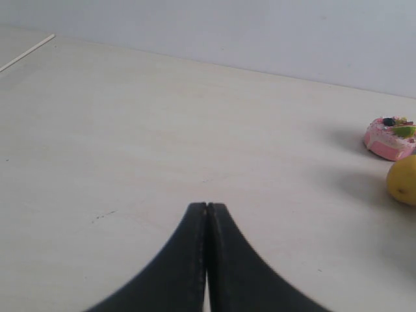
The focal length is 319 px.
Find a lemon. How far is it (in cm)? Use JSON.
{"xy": [403, 181], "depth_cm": 35.7}
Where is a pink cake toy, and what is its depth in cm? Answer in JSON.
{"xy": [389, 137], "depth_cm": 43.3}
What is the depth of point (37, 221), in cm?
30.7
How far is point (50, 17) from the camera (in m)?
0.669
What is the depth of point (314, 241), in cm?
32.0
